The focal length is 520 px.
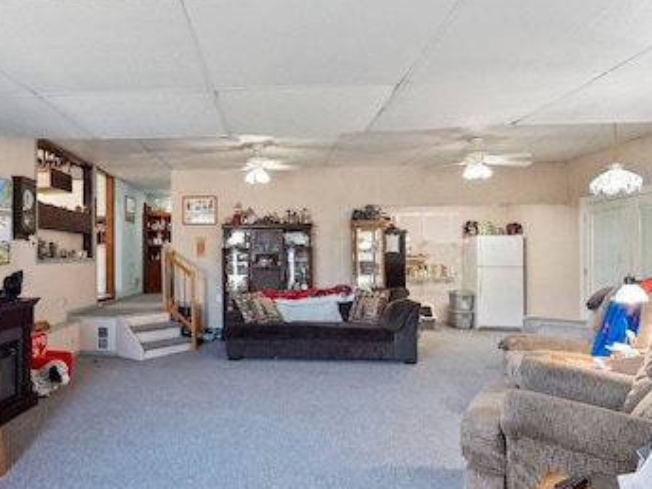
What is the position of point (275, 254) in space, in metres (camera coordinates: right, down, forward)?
(-0.77, 0.15, 7.53)

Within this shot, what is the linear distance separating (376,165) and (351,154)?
1125 mm

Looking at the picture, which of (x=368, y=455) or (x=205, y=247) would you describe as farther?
(x=205, y=247)

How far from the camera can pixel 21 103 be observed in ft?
10.2

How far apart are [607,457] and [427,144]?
456 centimetres

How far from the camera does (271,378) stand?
511cm

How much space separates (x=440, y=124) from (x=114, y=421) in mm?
3403

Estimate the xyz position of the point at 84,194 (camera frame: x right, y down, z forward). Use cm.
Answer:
(-328, -69, 656)

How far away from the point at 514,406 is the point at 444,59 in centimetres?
176

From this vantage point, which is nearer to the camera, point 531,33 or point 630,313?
point 531,33

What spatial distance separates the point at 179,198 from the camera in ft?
24.6

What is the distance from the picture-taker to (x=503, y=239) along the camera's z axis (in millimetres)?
8594

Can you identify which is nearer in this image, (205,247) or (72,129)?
(72,129)

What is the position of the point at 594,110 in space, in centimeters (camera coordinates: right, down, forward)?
(187, -97, 428)

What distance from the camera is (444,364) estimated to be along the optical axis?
6.10 meters

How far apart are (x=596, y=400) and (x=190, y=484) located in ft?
6.82

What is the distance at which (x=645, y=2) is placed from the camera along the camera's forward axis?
247cm

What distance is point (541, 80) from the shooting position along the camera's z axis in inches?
137

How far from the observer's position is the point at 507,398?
7.76 ft

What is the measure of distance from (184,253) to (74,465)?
4952mm

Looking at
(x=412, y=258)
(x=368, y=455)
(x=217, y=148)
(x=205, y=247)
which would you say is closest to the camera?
(x=368, y=455)

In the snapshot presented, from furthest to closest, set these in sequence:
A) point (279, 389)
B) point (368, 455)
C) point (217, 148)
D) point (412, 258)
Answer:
point (412, 258)
point (217, 148)
point (279, 389)
point (368, 455)

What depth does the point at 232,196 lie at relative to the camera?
767cm
